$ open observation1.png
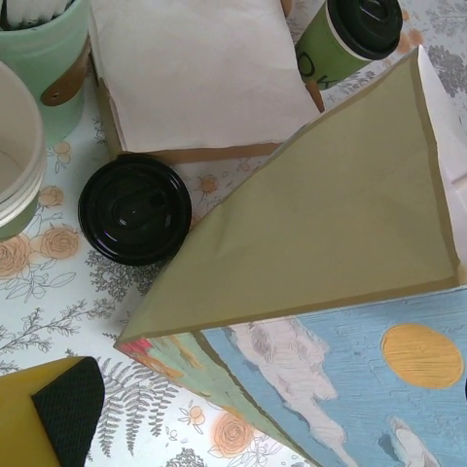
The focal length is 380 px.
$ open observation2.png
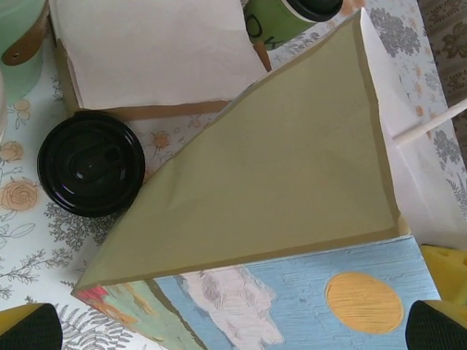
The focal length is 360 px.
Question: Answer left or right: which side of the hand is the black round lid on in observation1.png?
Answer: Left.

